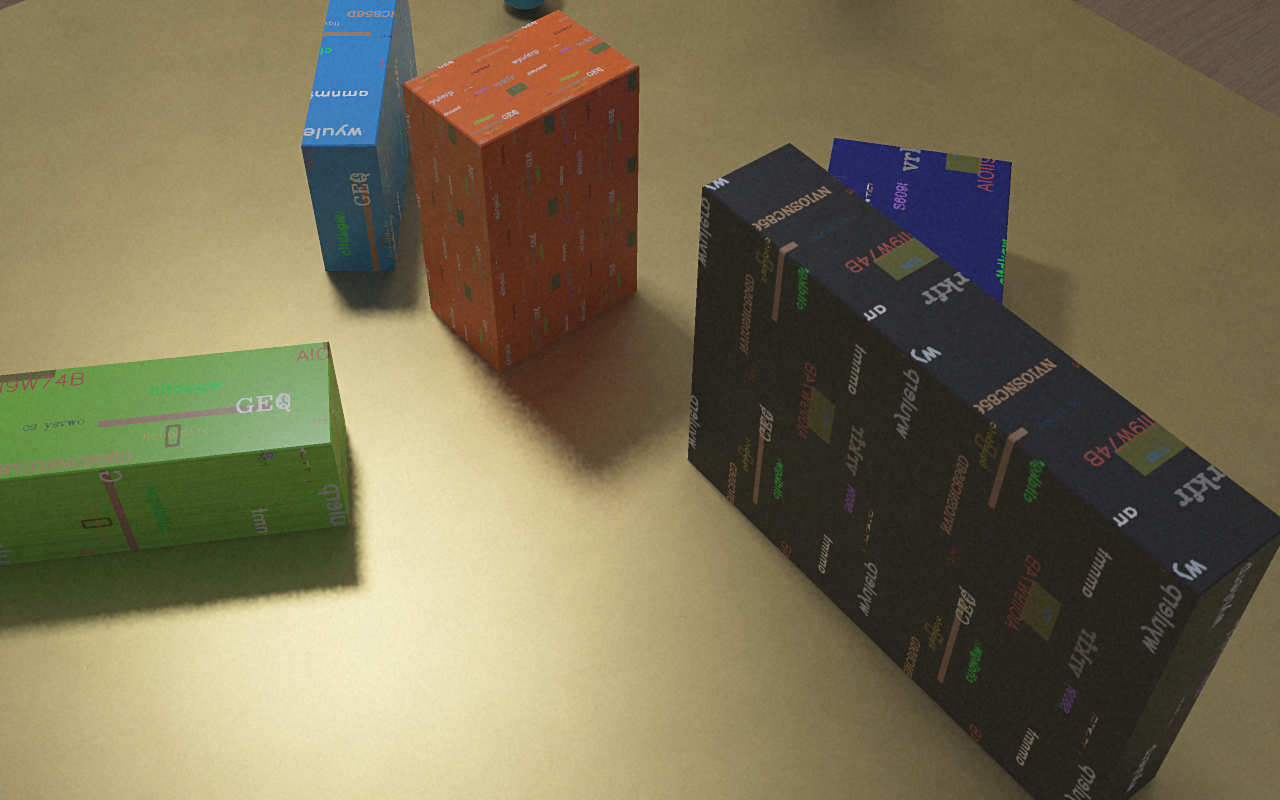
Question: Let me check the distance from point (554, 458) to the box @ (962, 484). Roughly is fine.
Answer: About 0.26 meters

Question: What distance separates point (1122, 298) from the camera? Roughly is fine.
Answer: About 0.88 meters

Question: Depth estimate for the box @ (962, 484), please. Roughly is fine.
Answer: About 0.60 meters

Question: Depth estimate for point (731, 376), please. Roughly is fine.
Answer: About 0.71 meters

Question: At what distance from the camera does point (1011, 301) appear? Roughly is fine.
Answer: About 0.88 meters

